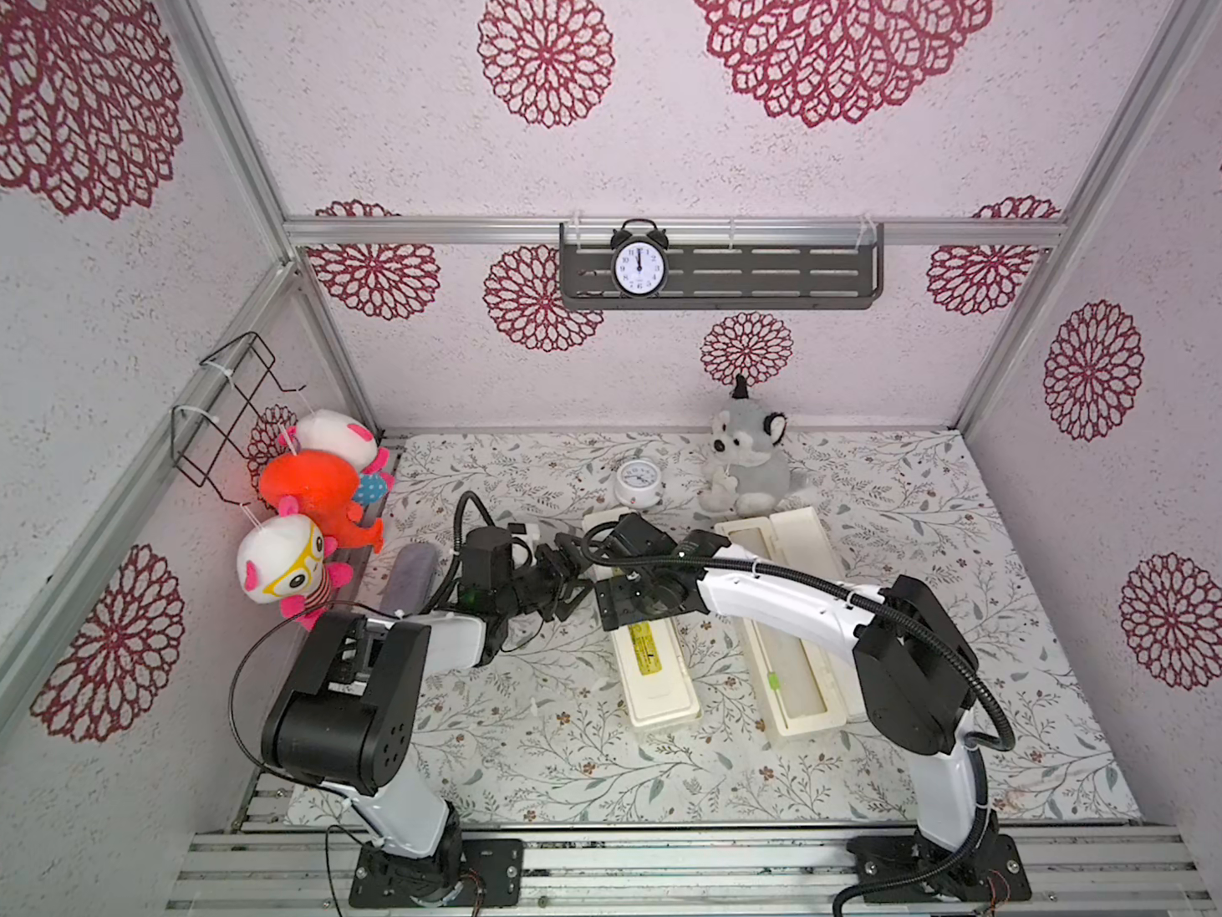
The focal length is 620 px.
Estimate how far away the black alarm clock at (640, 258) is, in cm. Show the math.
Physical size ≈ 12.6 cm
Edges: (640, 217), (640, 298)
Size in the image = 298 − 217 = 81 px
Depth = focal length × physical size / size in the image = 620 × 12.6 / 81 = 96.4 cm
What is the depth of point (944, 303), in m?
1.079
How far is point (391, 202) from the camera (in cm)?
93.3
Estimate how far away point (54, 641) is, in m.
0.565
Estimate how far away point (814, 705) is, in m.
0.821
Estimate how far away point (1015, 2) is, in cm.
75.1
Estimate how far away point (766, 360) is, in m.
1.177
